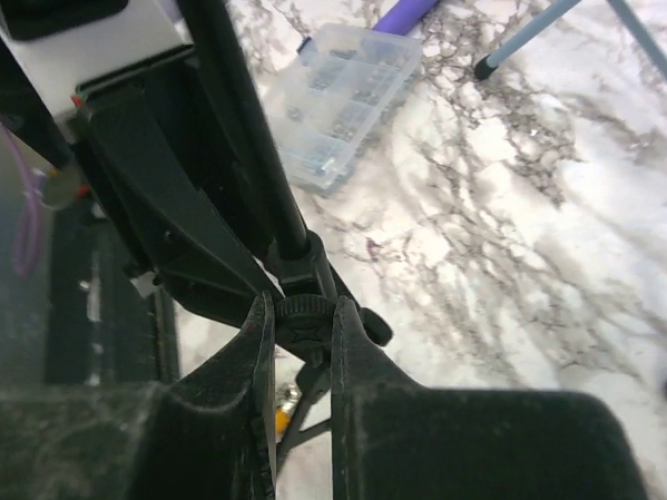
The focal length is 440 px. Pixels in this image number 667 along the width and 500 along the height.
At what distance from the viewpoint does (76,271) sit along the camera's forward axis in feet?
1.63

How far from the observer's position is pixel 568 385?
1.056ft

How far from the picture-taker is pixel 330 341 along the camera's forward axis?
0.462 feet

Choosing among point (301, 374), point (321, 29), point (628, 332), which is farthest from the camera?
point (321, 29)

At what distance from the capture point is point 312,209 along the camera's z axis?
0.46m

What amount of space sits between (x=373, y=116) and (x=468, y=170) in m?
0.11

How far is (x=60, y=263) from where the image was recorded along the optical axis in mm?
508

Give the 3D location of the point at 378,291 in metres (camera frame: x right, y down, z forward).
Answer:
(0.040, 0.037, 0.395)

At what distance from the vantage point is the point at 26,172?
0.61 meters

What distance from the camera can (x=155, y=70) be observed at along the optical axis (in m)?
0.16

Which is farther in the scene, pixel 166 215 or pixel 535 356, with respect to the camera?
pixel 535 356

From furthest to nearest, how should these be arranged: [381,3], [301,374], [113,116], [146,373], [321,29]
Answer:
[381,3], [321,29], [146,373], [301,374], [113,116]

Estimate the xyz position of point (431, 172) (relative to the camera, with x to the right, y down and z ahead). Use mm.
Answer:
(99, -78, 441)

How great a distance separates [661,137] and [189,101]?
424mm

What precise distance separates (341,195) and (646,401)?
0.31 m

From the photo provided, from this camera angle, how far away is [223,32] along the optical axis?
3.51 inches

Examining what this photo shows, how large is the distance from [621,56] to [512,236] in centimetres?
24.2

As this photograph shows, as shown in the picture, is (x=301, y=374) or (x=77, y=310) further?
(x=77, y=310)

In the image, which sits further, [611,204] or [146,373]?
[146,373]

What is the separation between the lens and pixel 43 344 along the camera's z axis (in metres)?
0.46

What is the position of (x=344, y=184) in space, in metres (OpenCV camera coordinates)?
(0.012, -0.069, 0.461)

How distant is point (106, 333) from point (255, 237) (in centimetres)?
34.0

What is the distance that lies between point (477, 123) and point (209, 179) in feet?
1.16
